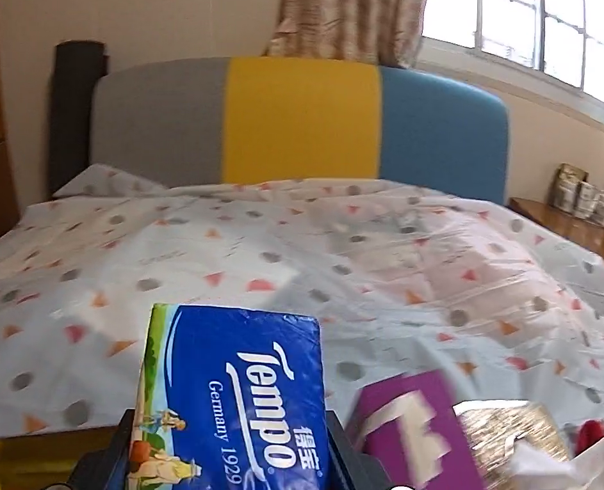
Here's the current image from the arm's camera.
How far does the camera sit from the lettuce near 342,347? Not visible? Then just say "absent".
absent

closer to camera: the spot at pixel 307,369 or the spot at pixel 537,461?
the spot at pixel 307,369

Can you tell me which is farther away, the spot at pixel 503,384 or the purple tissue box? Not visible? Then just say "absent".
the spot at pixel 503,384

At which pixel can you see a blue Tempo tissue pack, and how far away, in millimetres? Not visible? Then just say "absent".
232,431, 84 millimeters

